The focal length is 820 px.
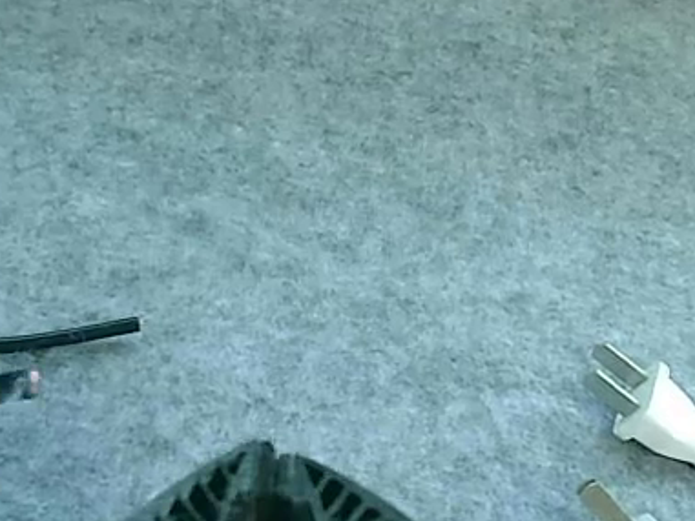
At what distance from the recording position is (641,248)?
0.895ft

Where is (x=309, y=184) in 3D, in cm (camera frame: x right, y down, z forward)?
(-1.2, -2.3, 25.2)

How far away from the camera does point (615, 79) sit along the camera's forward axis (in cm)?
32.5

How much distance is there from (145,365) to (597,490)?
114 millimetres

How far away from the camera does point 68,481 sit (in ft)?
0.59

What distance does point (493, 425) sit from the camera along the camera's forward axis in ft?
0.71

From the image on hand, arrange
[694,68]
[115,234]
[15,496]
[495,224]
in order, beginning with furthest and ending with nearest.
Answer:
[694,68] → [495,224] → [115,234] → [15,496]

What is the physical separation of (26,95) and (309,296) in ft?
0.34

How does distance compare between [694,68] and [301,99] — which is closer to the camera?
[301,99]

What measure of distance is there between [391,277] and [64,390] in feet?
0.31

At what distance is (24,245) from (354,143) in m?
0.11

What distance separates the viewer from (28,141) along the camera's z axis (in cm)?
23.5

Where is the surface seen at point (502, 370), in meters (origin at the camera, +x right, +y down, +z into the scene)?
(0.043, 0.031, 0.229)

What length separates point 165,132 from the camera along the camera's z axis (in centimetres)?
25.0

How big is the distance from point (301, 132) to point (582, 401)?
0.392 feet

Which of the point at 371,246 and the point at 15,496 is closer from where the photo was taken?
the point at 15,496

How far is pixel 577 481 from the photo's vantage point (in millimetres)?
213

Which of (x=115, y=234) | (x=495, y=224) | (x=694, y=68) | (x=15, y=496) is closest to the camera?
(x=15, y=496)

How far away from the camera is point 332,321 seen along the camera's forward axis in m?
0.22

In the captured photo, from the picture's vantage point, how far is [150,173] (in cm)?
23.9

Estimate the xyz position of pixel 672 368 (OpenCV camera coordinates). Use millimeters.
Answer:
(97, 33, 245)

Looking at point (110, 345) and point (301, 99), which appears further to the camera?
point (301, 99)

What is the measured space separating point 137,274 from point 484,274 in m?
0.10
